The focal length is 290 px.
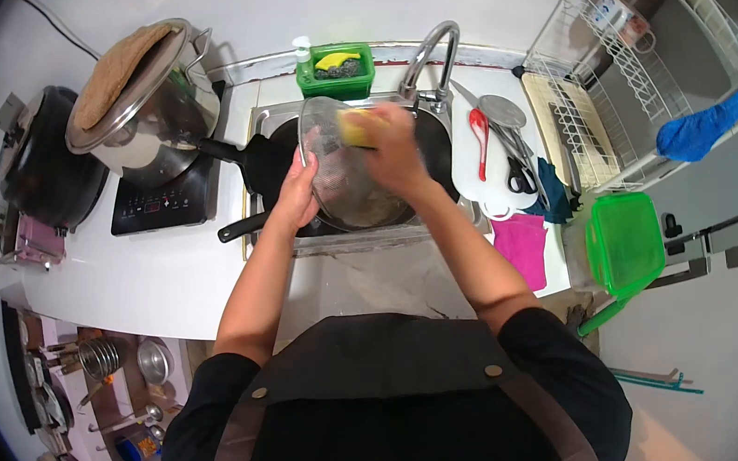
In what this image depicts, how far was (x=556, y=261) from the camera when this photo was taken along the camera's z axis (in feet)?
1.623

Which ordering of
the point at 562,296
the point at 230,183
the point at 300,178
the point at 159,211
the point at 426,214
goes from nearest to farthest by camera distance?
the point at 426,214 < the point at 300,178 < the point at 159,211 < the point at 230,183 < the point at 562,296

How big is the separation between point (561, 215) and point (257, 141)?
663 mm

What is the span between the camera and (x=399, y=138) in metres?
0.357

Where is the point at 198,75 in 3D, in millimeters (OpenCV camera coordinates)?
(-308, -270, 386)

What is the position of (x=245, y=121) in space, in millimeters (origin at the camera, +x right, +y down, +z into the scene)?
(-283, -243, 567)

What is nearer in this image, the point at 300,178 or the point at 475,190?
the point at 300,178

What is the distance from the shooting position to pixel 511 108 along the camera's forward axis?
0.548 metres

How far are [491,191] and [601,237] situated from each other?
238 mm

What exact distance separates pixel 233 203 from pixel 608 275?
698 millimetres

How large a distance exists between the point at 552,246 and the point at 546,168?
0.562ft

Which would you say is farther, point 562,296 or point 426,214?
point 562,296

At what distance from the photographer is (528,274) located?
48.0 centimetres

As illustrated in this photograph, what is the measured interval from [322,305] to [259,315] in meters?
0.143

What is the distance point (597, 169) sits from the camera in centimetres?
48.6

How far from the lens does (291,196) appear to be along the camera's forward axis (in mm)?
398

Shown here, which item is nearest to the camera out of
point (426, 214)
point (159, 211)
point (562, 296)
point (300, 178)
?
point (426, 214)

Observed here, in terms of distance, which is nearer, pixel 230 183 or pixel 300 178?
pixel 300 178

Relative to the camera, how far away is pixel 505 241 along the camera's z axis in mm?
500

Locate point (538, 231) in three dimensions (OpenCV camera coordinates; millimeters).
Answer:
(341, 5, 504)

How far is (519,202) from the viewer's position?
511mm

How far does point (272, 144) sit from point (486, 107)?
1.520 feet

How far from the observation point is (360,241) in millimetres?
506
